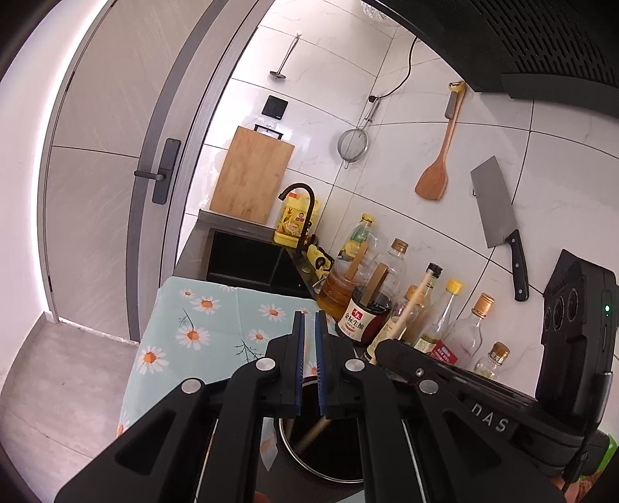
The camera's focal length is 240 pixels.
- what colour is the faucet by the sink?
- black
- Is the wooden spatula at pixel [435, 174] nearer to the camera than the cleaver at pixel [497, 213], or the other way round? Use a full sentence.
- Between the cleaver at pixel [497, 213] and the wooden spatula at pixel [435, 174], the lens is nearest to the cleaver.
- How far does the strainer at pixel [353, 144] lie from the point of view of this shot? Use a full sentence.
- The strainer at pixel [353, 144] appears at a camera distance of 854 mm.
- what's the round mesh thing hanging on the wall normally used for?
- it's used for straining or sifting food.
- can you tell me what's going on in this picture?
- a black robot gripper is over a dark container in a kitchen, with bottles and a flowery cloth on the counter, a sink behind, and utensils hanging on the tiled wall.
